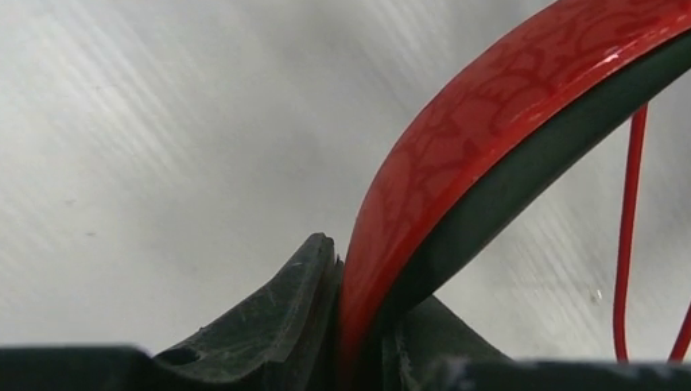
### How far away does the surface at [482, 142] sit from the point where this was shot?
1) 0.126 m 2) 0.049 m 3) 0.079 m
3

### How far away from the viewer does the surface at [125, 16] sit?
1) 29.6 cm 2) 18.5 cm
2

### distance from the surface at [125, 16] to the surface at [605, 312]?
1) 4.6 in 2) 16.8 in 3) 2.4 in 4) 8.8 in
4

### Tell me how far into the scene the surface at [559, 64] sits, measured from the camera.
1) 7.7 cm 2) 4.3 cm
1

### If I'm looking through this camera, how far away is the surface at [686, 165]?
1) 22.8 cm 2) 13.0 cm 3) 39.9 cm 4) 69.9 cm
1

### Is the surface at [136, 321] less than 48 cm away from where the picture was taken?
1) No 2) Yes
2

